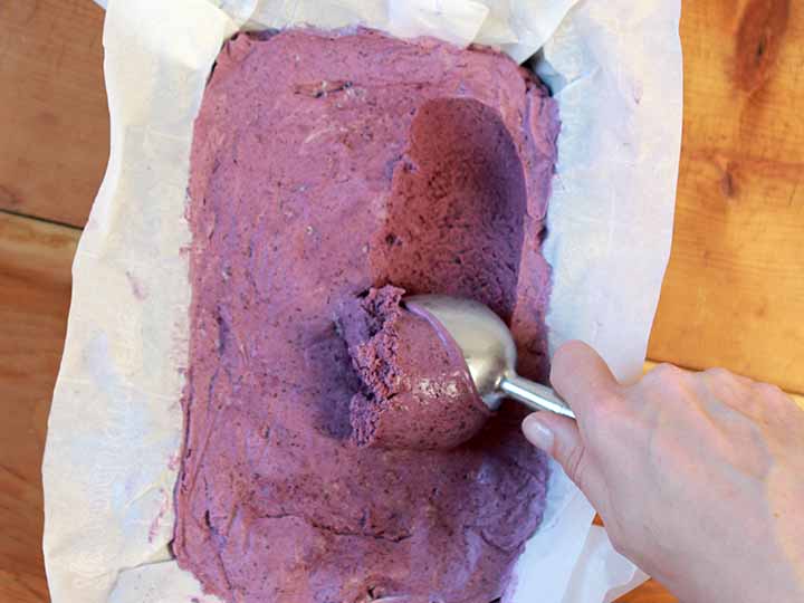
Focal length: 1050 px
Estimate the real-world distance between the spot at pixel (441,77) and the metal ice cream scoop near (486,351). Reply in plain English.
Answer: That's roughly 10 centimetres.
Estimate the real-world distance between the scoop handle near (535,395) and the scoop of purple ice cream near (407,377). Reply in plain English.
Answer: That's roughly 4 centimetres.
Estimate the real-world distance between the spot at pixel (331,439) and the spot at pixel (491,124). Reply in plain English.
Answer: That's roughly 12 centimetres.
